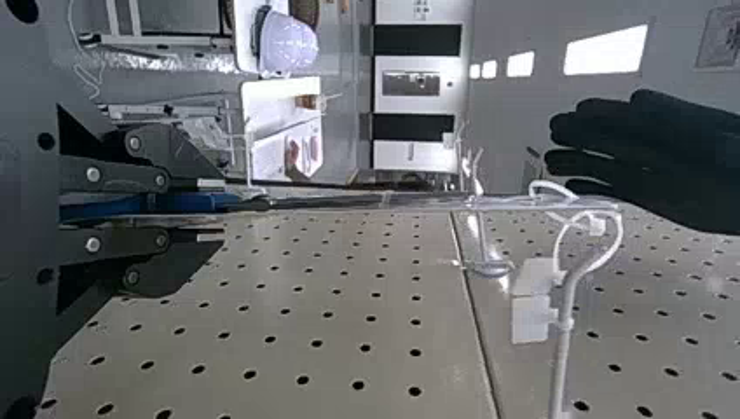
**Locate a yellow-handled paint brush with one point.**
I can't see the yellow-handled paint brush here.

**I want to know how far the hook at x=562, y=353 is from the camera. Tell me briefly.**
The scene depth at the hook at x=562, y=353 is 5.3 inches.

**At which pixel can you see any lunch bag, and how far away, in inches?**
I'd need a view that shows the lunch bag, and this one doesn't.

